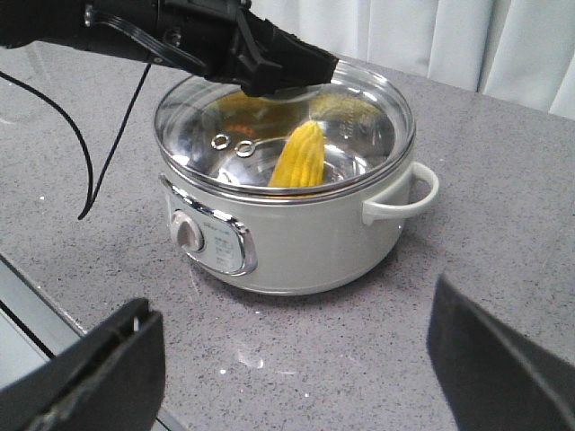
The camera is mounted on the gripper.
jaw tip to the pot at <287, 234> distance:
23.3 cm
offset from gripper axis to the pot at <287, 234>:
0.2 cm to the left, then 7.4 cm down
